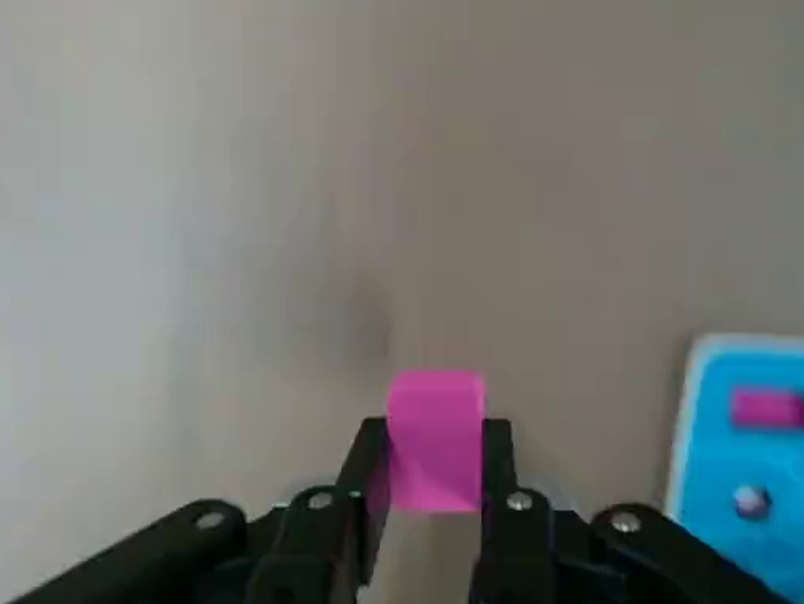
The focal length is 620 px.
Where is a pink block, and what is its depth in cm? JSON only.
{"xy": [434, 406], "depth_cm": 14.1}
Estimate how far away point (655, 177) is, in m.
0.178
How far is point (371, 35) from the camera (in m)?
0.173
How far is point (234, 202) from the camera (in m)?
0.186
